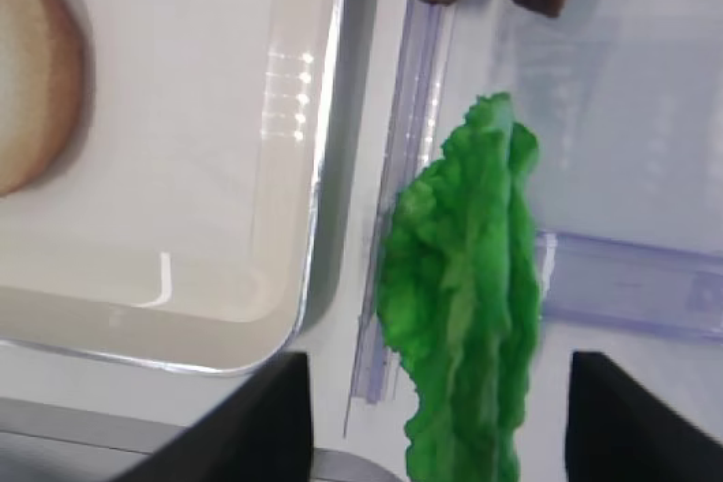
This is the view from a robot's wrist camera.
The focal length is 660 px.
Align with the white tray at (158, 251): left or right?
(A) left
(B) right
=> A
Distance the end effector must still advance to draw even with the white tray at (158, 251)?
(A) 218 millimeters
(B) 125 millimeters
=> B
